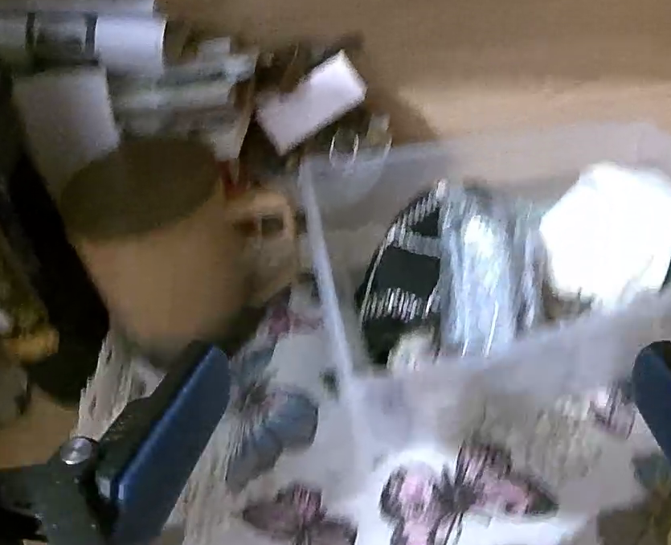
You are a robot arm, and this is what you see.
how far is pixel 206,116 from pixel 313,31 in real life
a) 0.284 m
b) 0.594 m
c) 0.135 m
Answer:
c) 0.135 m
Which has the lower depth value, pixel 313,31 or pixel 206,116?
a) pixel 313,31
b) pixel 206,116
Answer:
b) pixel 206,116
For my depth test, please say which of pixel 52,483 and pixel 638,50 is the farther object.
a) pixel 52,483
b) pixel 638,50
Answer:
b) pixel 638,50
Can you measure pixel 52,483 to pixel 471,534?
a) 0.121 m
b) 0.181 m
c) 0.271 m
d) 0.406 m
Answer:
b) 0.181 m
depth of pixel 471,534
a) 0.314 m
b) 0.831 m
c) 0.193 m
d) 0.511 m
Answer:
c) 0.193 m
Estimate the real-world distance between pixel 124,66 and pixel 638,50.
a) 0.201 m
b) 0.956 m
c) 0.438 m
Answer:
c) 0.438 m
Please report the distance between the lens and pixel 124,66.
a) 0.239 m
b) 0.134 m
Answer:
a) 0.239 m
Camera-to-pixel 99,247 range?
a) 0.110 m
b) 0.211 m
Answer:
b) 0.211 m
